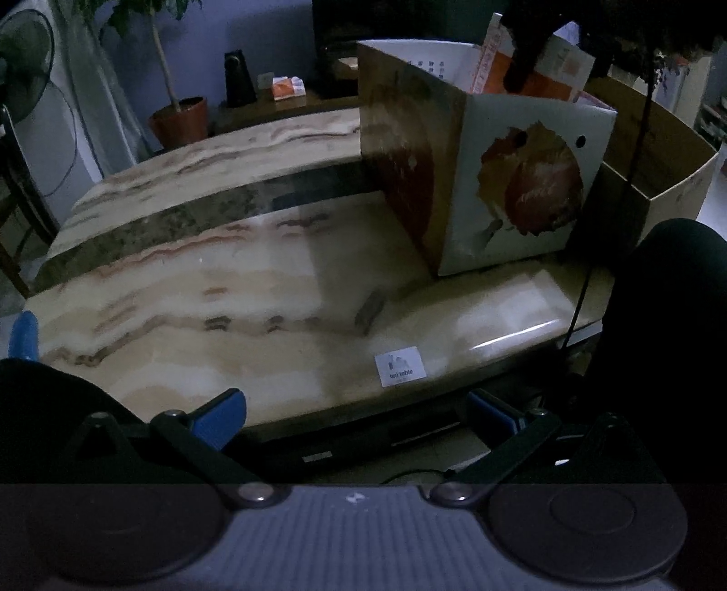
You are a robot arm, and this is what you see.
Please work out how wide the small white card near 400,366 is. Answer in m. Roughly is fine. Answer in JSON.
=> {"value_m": 0.04}
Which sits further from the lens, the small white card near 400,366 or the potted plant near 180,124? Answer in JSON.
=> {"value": "potted plant"}
